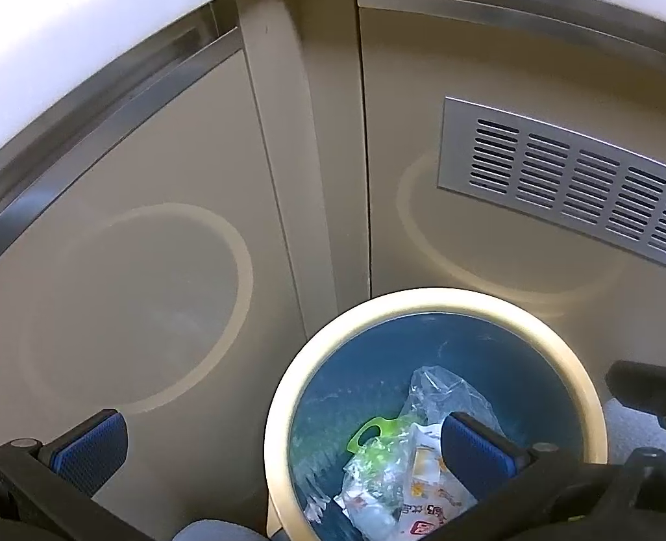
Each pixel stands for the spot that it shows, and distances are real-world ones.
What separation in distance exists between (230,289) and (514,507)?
0.292 metres

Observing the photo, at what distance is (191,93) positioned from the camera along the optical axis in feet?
0.791

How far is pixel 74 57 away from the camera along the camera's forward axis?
0.157 m

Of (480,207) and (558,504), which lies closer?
(558,504)

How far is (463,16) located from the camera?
265 mm

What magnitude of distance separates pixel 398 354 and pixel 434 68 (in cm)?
29.4

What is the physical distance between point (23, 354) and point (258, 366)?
0.254m

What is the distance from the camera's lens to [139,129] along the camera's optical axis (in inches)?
8.47

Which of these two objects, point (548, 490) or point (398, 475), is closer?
point (548, 490)

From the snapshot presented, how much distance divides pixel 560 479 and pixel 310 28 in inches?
12.83

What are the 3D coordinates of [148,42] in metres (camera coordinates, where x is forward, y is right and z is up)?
(0.201, -0.086, 0.111)

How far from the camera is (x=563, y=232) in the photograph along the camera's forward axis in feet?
1.137

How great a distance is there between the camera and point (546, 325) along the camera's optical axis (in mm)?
429

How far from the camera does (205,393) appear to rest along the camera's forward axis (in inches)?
13.60

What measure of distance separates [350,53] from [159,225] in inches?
7.23

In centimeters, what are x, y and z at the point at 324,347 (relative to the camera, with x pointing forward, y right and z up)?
(41.3, -0.7, -6.6)

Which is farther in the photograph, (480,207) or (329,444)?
(329,444)

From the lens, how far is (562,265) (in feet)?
1.218

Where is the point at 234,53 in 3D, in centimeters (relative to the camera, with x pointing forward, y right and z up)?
(26.3, -5.6, 13.0)

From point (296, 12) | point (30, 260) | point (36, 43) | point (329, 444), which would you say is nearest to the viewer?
point (36, 43)

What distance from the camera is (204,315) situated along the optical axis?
0.319 m

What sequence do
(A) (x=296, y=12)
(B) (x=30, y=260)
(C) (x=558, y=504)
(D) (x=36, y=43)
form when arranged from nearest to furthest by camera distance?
(C) (x=558, y=504)
(D) (x=36, y=43)
(B) (x=30, y=260)
(A) (x=296, y=12)

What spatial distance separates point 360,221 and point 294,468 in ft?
0.750
